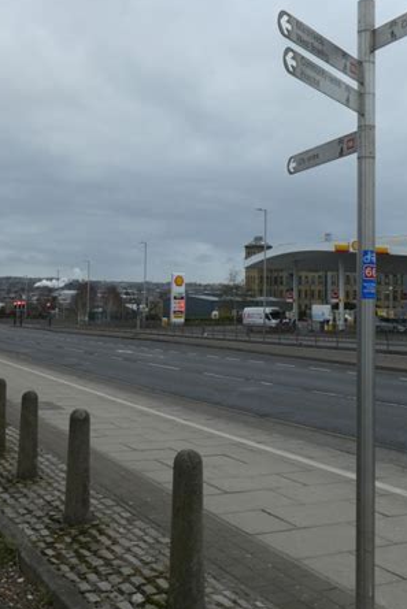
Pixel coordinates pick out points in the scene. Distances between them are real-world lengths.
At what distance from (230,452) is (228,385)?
9271 mm

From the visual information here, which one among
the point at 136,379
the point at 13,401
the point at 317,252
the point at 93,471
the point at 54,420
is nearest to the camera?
the point at 93,471

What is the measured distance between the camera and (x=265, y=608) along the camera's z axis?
14.5 feet

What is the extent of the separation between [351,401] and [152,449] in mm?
6939

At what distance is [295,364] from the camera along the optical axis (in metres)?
27.2

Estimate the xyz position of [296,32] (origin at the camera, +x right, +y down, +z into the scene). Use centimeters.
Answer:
(46, -133, 353)

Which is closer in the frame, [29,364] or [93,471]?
[93,471]

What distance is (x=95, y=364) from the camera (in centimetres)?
2537

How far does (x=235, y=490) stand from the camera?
7508 mm

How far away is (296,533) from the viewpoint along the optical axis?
607cm

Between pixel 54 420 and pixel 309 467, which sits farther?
pixel 54 420

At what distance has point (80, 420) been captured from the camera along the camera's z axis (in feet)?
19.4

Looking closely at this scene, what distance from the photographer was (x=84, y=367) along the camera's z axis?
24.1 metres

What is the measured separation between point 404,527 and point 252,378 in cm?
1461

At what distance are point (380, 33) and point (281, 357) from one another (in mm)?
27961

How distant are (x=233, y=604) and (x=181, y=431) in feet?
22.0

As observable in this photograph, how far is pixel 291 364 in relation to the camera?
89.2ft

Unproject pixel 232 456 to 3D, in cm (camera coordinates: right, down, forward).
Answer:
(35, 185, 930)

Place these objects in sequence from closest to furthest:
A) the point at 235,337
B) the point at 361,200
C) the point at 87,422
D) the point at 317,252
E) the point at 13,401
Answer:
1. the point at 361,200
2. the point at 87,422
3. the point at 13,401
4. the point at 235,337
5. the point at 317,252

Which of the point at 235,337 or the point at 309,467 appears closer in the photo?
the point at 309,467

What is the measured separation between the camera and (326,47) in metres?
3.58

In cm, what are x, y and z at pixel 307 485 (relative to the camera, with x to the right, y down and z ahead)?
(107, 185, 782)

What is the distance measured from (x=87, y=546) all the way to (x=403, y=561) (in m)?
2.25
